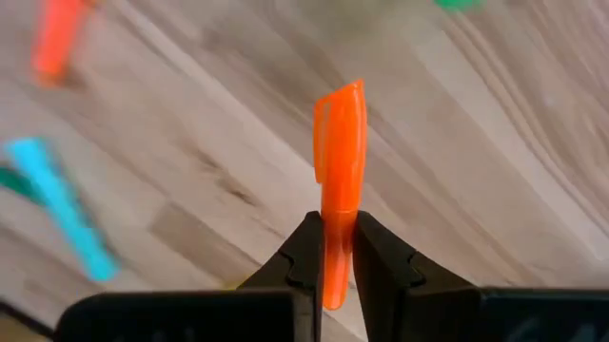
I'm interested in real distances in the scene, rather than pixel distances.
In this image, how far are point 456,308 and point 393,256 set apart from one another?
2.9cm

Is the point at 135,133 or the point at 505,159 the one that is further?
the point at 135,133

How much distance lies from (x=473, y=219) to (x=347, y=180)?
0.149m

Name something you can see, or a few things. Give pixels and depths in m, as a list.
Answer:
- orange marker (340, 151): 0.087 m

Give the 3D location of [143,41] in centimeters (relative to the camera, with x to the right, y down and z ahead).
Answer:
(-9.6, -7.5, 17.6)

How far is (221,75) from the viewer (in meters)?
0.180

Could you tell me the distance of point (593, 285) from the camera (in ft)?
0.694

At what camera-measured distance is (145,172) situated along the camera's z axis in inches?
8.43

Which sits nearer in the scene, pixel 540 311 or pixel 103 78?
pixel 540 311

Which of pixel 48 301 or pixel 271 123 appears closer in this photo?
pixel 271 123

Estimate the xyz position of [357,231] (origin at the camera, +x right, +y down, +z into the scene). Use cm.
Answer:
(1.4, 1.8, 9.0)

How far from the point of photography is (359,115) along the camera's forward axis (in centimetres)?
8.4

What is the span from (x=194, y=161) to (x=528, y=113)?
0.204 meters

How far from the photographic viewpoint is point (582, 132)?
0.170 metres

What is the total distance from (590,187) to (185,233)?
0.888 ft

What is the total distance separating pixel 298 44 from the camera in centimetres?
16.8

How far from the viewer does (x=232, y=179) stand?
0.209 meters

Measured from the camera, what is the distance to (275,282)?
60 millimetres
